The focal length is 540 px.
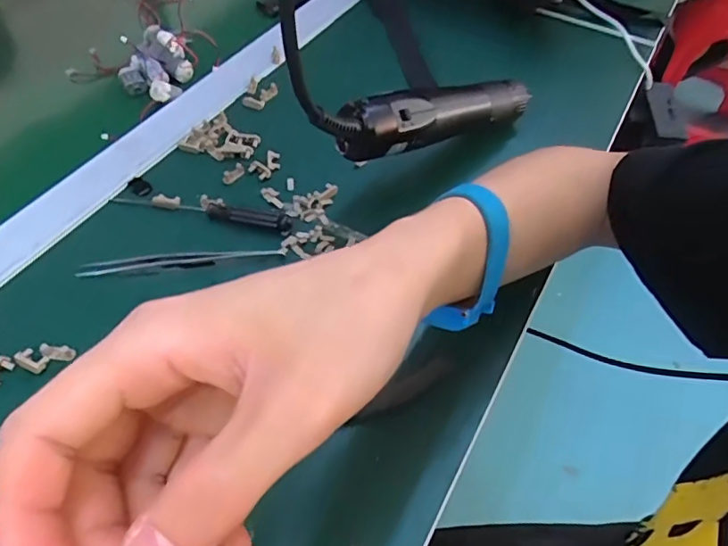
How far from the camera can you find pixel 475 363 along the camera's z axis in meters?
0.327

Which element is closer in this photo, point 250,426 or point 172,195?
point 250,426

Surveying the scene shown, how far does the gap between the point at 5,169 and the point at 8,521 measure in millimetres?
1428

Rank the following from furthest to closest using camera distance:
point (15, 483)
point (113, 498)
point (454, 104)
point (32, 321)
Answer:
point (454, 104) > point (32, 321) > point (113, 498) > point (15, 483)

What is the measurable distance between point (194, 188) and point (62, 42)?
3.391ft

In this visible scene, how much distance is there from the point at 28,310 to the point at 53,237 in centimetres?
5.6

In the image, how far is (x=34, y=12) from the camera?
1118mm

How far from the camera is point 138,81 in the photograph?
47.3cm

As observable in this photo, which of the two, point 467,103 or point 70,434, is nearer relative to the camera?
point 70,434

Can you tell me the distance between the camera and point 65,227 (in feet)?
1.201

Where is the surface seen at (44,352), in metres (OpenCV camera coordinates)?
(-0.185, 0.046, 0.312)

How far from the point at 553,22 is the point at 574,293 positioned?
0.301 metres

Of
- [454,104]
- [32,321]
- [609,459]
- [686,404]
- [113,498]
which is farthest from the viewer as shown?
[609,459]

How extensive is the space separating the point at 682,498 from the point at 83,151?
1.419 meters

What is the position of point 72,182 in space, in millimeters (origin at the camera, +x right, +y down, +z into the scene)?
(-209, -65, 388)

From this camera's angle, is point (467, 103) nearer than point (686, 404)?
Yes

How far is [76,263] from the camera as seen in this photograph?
352mm

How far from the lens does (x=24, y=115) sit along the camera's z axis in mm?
1246

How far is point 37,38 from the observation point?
115.7 centimetres

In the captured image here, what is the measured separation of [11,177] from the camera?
1.303 meters

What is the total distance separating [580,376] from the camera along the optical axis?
51.9cm

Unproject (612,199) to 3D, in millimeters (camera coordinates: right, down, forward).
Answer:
(143, -42, 311)

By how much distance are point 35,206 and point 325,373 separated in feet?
1.071
